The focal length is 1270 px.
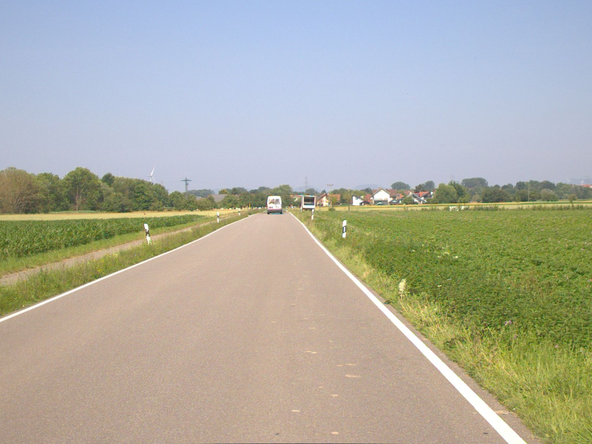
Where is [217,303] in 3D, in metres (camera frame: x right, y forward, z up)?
(-1.20, 19.55, -1.25)

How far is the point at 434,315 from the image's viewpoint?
52.0ft

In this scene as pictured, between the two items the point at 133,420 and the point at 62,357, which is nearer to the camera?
the point at 133,420

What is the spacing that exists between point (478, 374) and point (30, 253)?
36.2m

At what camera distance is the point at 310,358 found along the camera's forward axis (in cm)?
1263

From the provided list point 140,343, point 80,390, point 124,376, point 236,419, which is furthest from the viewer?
point 140,343

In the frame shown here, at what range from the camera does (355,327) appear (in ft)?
51.9

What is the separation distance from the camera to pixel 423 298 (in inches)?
733

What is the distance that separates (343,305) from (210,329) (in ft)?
13.4

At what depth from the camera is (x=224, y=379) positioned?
36.0ft

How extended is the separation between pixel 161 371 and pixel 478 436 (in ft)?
13.4

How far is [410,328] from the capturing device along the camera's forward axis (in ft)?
51.0

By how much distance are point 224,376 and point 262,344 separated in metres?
2.49

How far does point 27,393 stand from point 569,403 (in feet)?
14.6

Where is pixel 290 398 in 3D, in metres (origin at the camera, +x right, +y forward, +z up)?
(-0.04, 9.93, -1.37)

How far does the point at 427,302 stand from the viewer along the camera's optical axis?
18008 millimetres

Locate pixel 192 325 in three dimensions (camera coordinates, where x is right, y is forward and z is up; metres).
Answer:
(-1.31, 16.09, -1.30)

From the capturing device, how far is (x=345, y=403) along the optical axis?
32.1 feet

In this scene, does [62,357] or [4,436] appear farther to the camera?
[62,357]

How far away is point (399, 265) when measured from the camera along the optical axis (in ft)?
83.2

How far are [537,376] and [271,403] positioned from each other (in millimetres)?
2248

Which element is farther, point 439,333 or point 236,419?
point 439,333

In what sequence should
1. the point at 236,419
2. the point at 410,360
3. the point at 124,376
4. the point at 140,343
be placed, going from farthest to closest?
the point at 140,343, the point at 410,360, the point at 124,376, the point at 236,419
